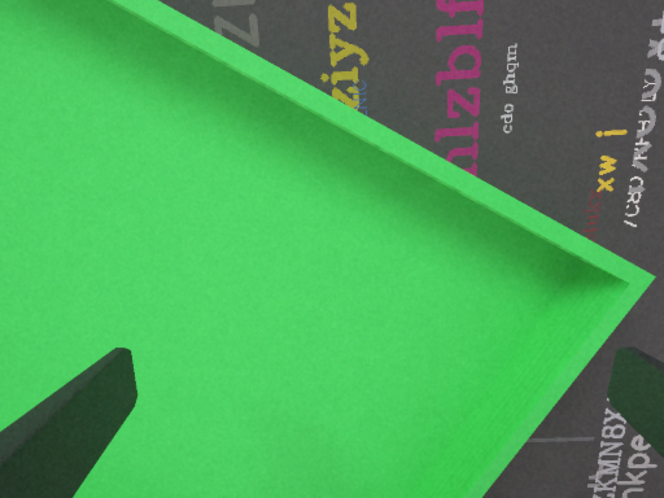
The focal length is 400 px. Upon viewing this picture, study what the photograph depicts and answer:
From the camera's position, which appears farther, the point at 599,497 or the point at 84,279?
the point at 599,497

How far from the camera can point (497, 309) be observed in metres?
0.128

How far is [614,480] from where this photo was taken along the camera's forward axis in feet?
0.486

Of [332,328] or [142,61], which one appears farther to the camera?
[332,328]

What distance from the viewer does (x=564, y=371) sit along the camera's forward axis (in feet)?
0.360

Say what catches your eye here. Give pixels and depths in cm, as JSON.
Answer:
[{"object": "tray", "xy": [270, 271], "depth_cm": 12.6}]

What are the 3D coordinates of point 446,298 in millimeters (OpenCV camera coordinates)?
(37, 16, 128)

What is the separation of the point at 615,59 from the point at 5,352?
212mm

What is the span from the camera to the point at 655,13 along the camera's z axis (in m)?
0.108

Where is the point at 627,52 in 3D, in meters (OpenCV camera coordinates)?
(0.082, -0.055, 0.111)

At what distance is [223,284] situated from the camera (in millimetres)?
128

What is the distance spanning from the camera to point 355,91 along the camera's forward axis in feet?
0.376

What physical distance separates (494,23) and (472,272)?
71 millimetres

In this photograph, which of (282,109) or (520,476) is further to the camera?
(520,476)

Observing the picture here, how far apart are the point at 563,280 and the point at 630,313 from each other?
28 millimetres

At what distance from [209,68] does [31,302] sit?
0.096 metres

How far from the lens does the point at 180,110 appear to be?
0.375 feet

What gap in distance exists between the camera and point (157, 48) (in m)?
0.110
